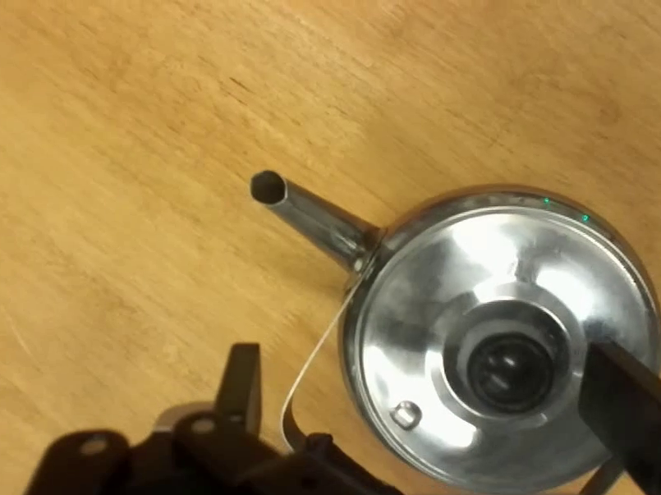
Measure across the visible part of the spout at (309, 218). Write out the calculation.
Actual size ~ 1.5 cm
Edge pixels: (301, 233), (321, 198)
Size in pixels = sqrt((321 - 301)**2 + (233 - 198)**2) = 40 px
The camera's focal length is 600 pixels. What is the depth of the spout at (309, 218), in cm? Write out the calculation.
Depth = focal length * actual size / size in pixels = 600 * 1.5 / 40 = 22.5 cm
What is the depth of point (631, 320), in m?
0.185
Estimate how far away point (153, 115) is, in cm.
28.6
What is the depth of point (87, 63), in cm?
28.8
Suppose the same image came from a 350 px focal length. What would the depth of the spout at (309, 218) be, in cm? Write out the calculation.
Depth = focal length * actual size / size in pixels = 350 * 1.5 / 40 = 13.1 cm
